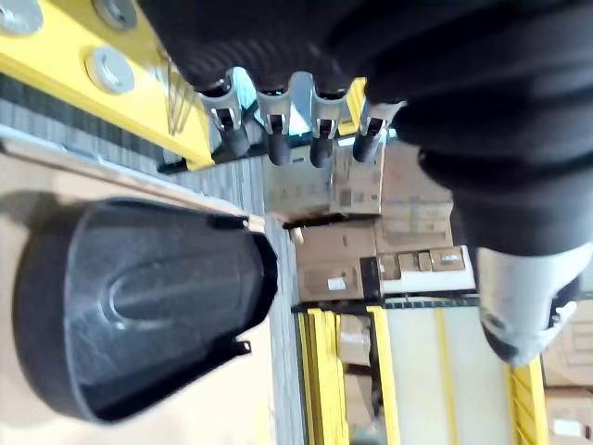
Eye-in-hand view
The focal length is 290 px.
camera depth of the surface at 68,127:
23.3 inches
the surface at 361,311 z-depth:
62.1 inches
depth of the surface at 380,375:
62.5 inches
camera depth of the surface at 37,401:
6.6 inches
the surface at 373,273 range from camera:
64.5 inches
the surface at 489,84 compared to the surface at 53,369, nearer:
the surface at 489,84
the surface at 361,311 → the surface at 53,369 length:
60.3 inches
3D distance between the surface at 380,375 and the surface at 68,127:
66.2 inches
